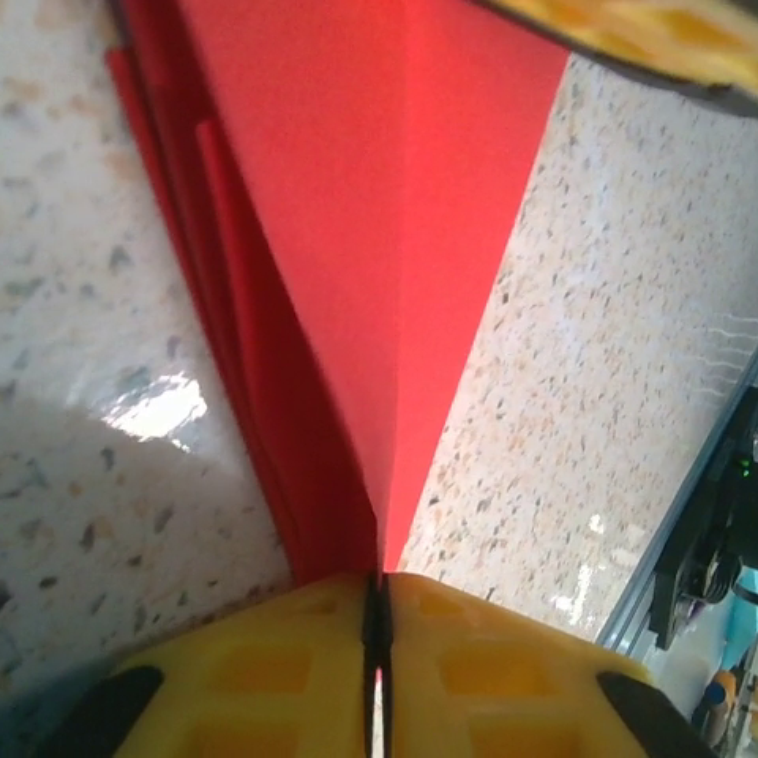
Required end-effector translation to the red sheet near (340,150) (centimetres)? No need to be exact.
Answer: 0 centimeters to the left, 6 centimeters up and 1 centimeter forward from the fingertips.
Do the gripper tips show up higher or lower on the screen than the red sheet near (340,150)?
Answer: In the image, the gripper tips appear lower than the red sheet near (340,150).
